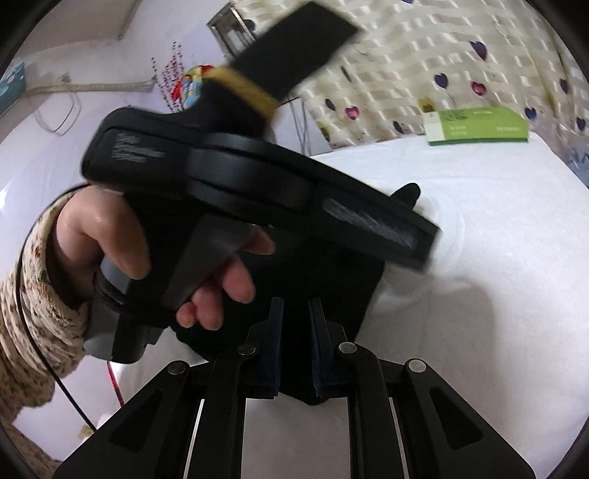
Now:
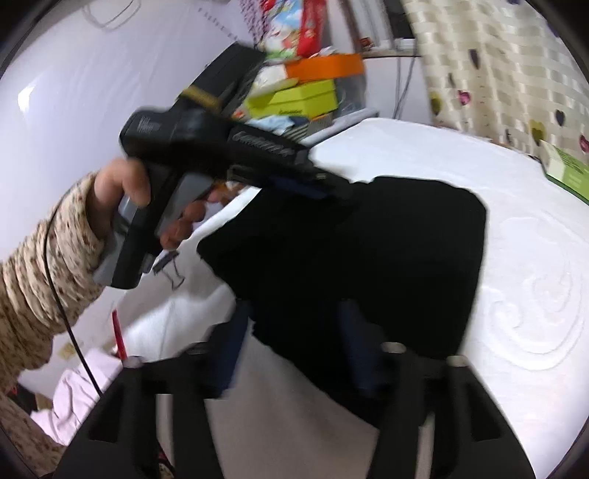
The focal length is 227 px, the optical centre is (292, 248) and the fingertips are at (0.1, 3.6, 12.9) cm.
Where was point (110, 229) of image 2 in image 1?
[95, 295]
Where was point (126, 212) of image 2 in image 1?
[114, 279]
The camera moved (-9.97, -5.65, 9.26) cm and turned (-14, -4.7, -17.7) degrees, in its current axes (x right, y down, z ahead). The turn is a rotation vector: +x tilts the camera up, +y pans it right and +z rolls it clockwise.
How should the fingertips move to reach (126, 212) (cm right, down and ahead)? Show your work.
In image 1: (114, 279)
Lens distortion: too large to triangulate
Depth ~ 13.7 cm
Right of the camera ~ -12.6 cm
Down from the camera ~ -2.7 cm
Offset = (right, down, depth) - fingertips = (-12.6, -2.7, 13.7) - (0.1, 3.6, 12.9) = (-12.7, -6.3, 0.8) cm
Between the fingers? no
